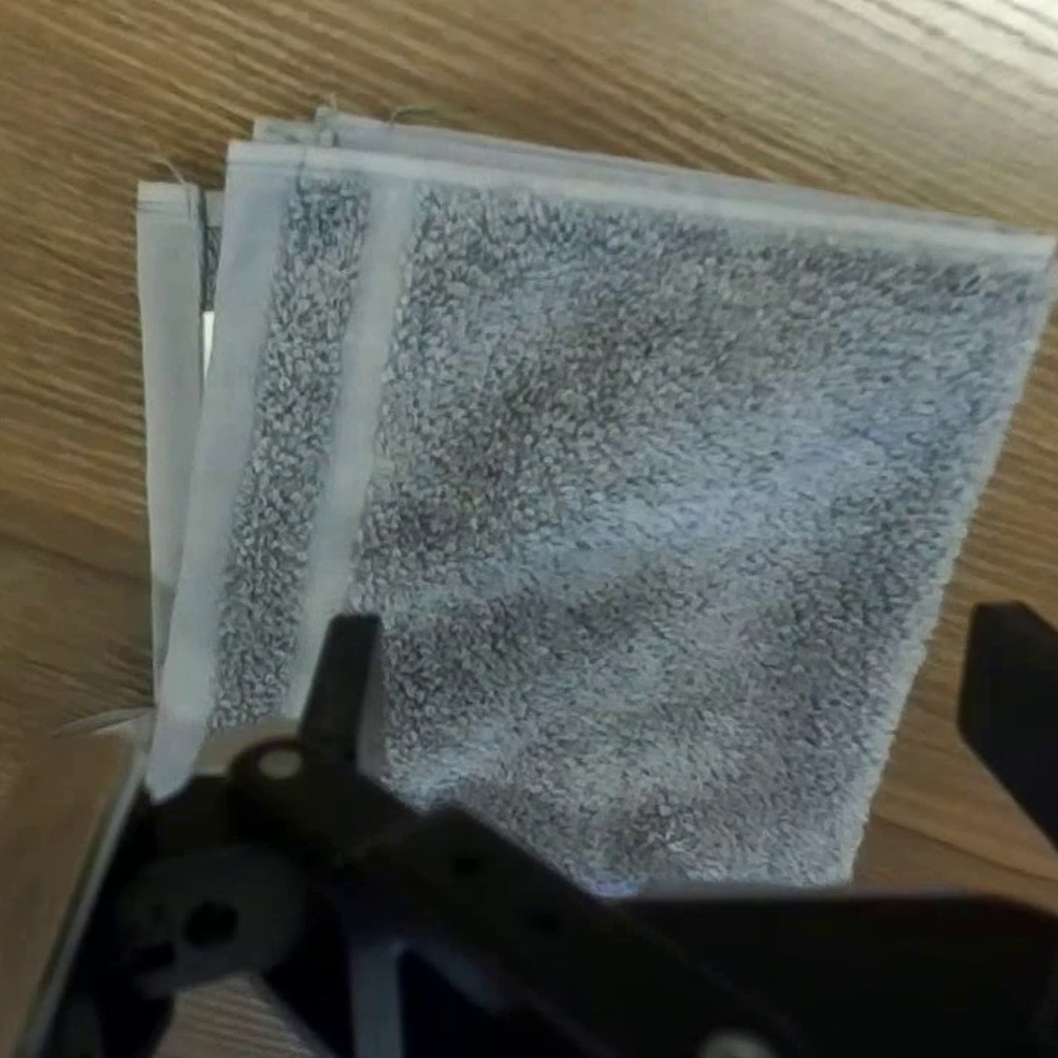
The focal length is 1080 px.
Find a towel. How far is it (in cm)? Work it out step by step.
Position in the image: (617, 391)
Edges: (192, 468), (947, 574)
Apparent span = √((947 − 192)² + (574 − 468)²) = 762 px
True span ≈ 18.2 cm
Distance from the camera = focal length × true span ÷ apparent span = 1080 × 18.2 ÷ 762 = 25.8 cm
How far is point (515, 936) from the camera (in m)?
0.082
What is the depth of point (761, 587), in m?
0.262
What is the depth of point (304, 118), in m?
0.238
